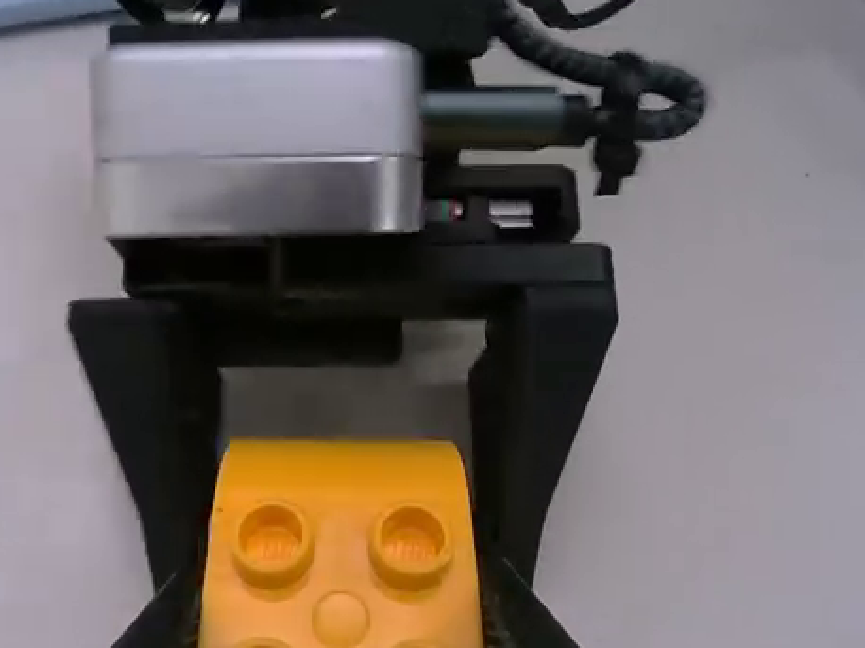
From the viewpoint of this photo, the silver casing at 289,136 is 4 inches away.
